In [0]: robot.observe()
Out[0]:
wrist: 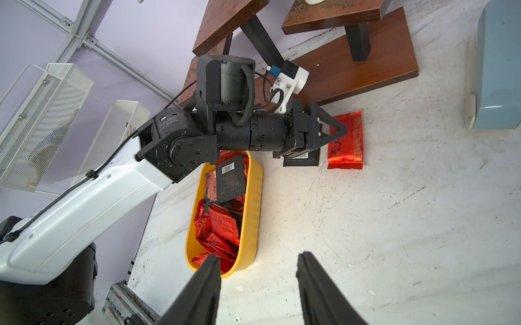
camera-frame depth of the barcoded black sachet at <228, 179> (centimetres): 39.7
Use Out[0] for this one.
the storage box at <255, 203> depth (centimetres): 37.6
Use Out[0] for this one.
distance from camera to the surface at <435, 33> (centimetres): 31.1
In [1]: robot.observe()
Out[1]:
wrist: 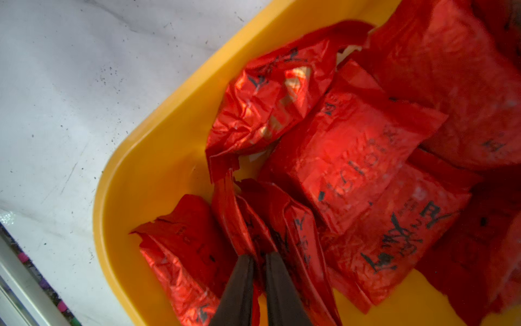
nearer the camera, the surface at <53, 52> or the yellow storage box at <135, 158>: yellow storage box at <135, 158>
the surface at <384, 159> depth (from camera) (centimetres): 8.4
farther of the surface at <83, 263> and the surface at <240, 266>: surface at <83, 263>
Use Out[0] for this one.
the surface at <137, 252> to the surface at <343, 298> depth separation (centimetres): 57.8
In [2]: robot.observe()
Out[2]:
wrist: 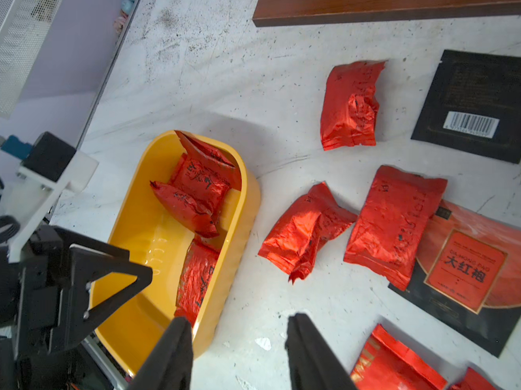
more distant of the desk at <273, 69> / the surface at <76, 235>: desk at <273, 69>
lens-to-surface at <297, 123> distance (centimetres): 32.3
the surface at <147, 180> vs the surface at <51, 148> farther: surface at <147, 180>
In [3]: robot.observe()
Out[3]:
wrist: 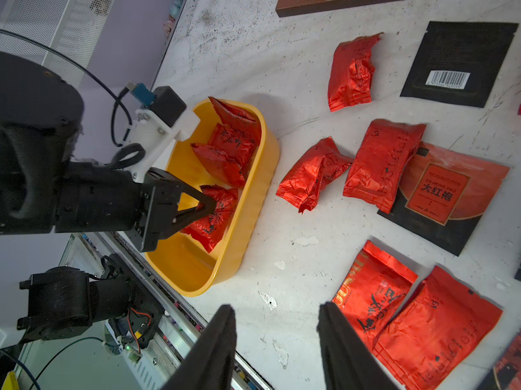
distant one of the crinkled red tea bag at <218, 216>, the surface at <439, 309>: crinkled red tea bag at <218, 216>
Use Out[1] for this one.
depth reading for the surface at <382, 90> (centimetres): 9.4
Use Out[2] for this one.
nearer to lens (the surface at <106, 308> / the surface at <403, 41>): surface at <106, 308>
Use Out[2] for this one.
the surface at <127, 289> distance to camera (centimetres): 23.2
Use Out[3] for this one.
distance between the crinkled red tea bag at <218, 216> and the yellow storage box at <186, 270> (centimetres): 9.4
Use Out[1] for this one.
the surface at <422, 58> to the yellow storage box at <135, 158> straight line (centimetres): 13.6
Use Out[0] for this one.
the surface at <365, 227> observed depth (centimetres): 27.5
